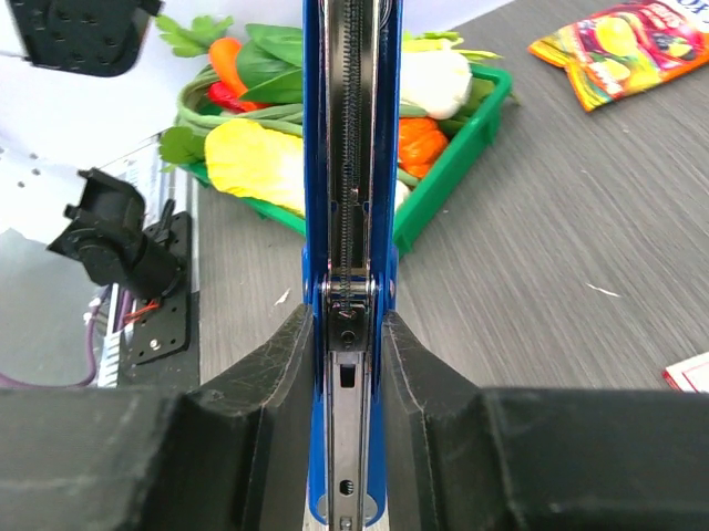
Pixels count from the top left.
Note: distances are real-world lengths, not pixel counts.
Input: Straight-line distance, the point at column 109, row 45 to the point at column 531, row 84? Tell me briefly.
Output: Straight line: 16.5 inches.
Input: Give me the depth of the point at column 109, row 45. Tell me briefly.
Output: It's 9.9 inches away.
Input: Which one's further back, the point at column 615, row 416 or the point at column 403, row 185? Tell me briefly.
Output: The point at column 403, row 185, I'd say.
